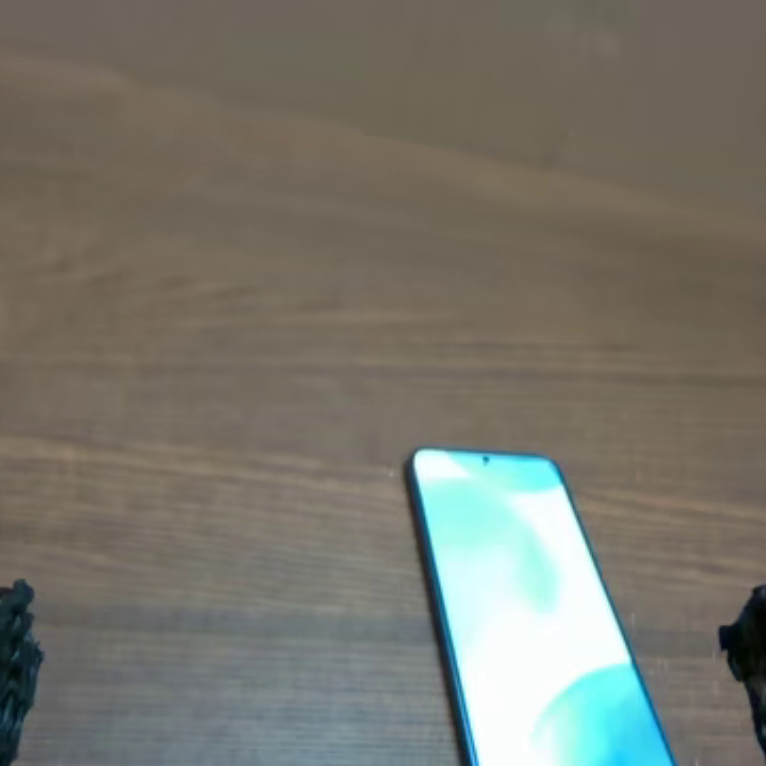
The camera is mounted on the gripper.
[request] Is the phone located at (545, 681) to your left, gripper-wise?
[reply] no
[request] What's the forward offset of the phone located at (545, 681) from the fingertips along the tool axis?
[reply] 10.5 centimeters
